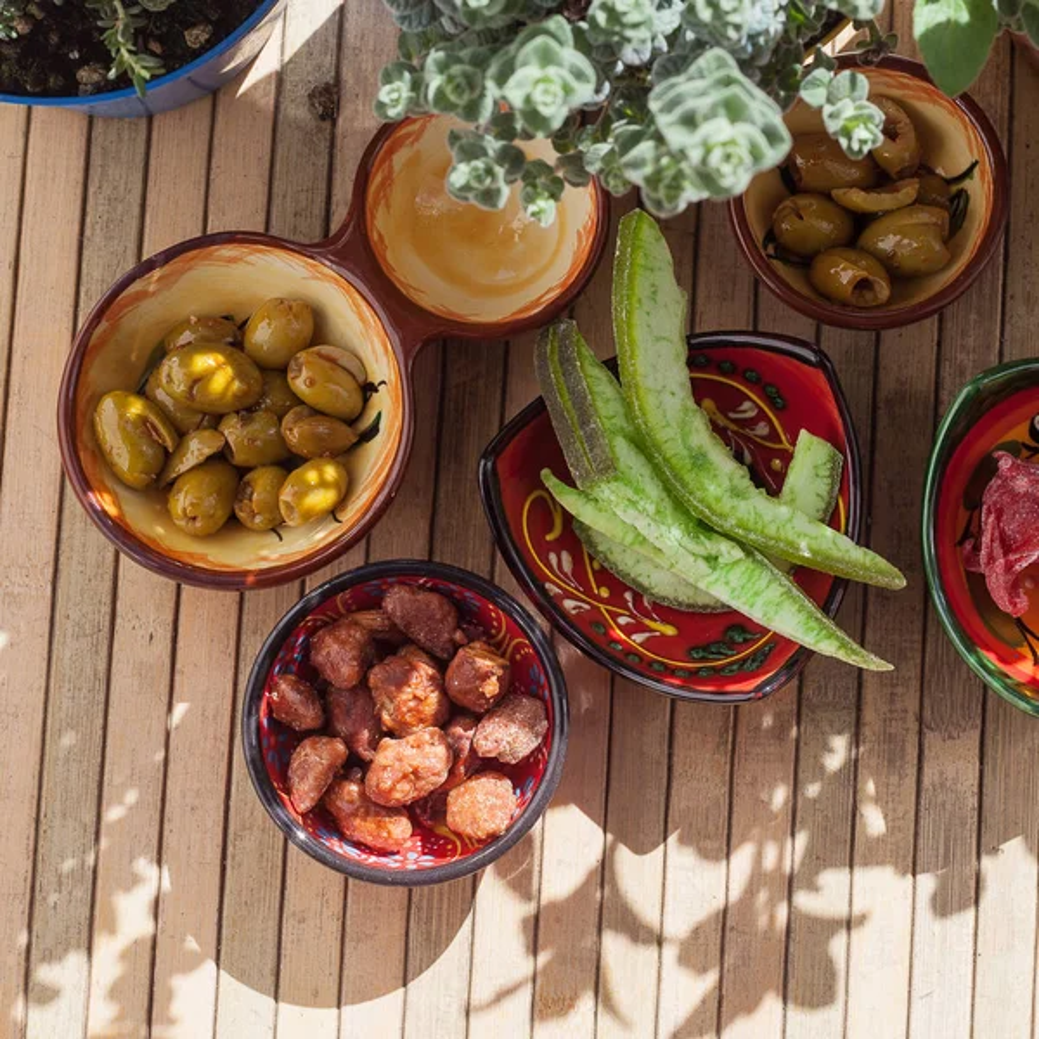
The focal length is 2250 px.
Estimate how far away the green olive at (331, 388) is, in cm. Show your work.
Opposite edges: (287, 379), (365, 379)
Physical span ≈ 2.1 cm
Span in the image = 365 - 287 = 78 px
Depth = focal length × physical span / span in the image = 2250 × 2.1 / 78 = 60.6 cm
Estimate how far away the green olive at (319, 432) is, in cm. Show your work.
Opposite edges: (281, 421), (349, 450)
Physical span ≈ 2.0 cm
Span in the image = √((349 - 281)² + (450 - 421)²) = 74 px
Depth = focal length × physical span / span in the image = 2250 × 2.0 / 74 = 60.8 cm
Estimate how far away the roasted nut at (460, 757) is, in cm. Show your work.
Opposite edges: (461, 713), (456, 786)
Physical span ≈ 2.0 cm
Span in the image = √((461 - 456)² + (786 - 713)²) = 73 px
Depth = focal length × physical span / span in the image = 2250 × 2.0 / 73 = 61.6 cm
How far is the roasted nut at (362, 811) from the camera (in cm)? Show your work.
Opposite edges: (330, 785), (402, 849)
Physical span ≈ 2.6 cm
Span in the image = √((402 - 330)² + (849 - 785)²) = 96 px
Depth = focal length × physical span / span in the image = 2250 × 2.6 / 96 = 60.9 cm
